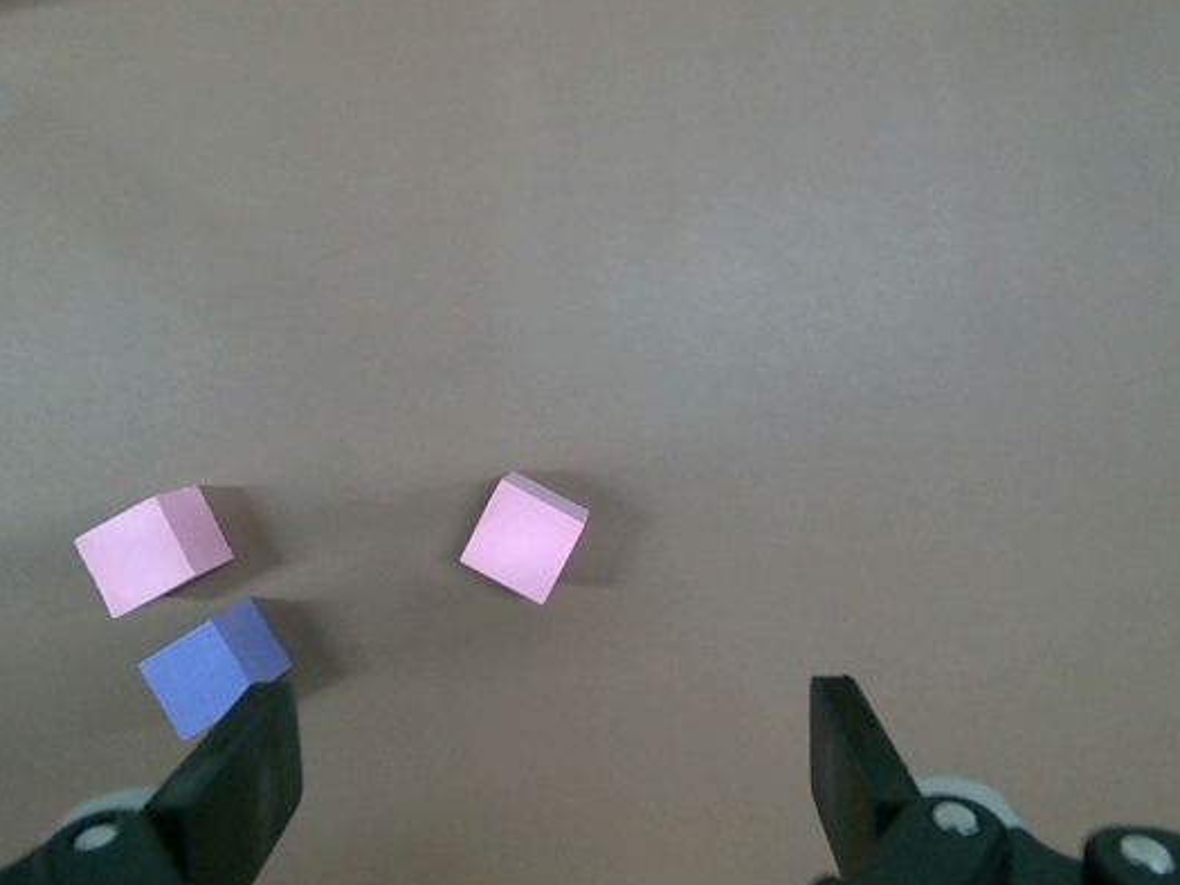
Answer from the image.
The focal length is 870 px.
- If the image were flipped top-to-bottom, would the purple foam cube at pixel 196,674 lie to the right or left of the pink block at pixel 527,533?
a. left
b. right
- a.
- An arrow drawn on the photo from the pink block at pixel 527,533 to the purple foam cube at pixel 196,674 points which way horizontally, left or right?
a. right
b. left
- b.
